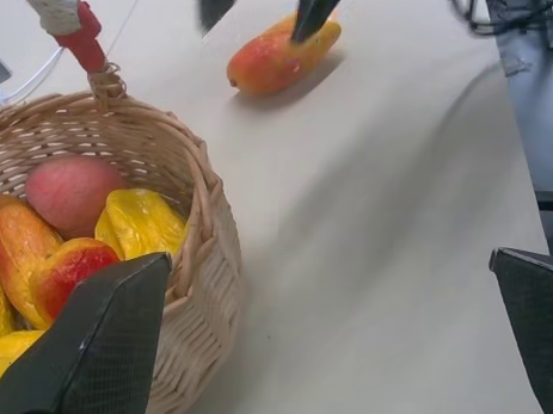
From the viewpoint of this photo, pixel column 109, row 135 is 30.5 centimeters away.
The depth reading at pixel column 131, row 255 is 25.2 centimeters.
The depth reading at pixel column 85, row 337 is 6.4 centimeters.
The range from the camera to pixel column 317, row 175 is 35.7 centimeters.
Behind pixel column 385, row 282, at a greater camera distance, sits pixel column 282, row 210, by 4.9 centimeters.
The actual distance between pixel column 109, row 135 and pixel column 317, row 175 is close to 14.9 centimeters.
